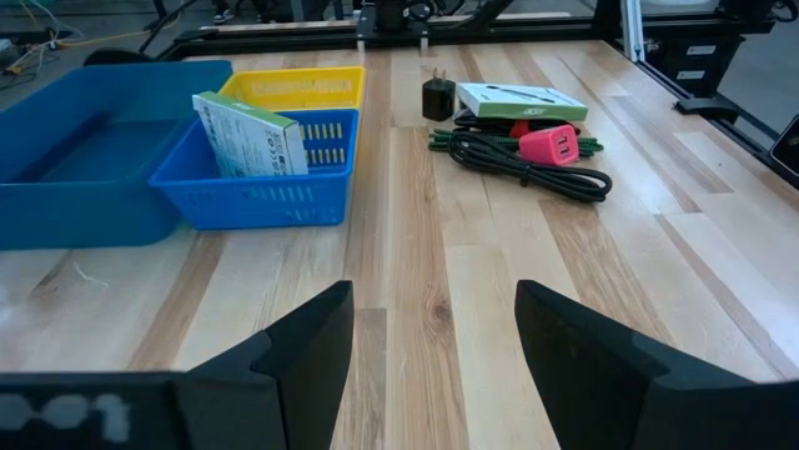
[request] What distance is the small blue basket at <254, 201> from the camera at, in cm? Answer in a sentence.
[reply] That's 31.4 cm.
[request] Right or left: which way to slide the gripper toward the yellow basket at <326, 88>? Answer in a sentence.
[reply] For the yellow basket at <326, 88>, it's left.
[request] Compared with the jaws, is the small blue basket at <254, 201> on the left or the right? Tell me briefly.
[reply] My answer: left.
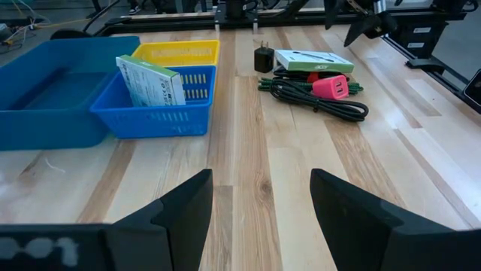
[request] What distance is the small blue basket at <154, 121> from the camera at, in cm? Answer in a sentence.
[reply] That's 31.5 cm.
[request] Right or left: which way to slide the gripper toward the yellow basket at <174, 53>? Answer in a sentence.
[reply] For the yellow basket at <174, 53>, it's left.
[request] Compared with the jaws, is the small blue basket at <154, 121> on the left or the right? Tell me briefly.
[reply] My answer: left.
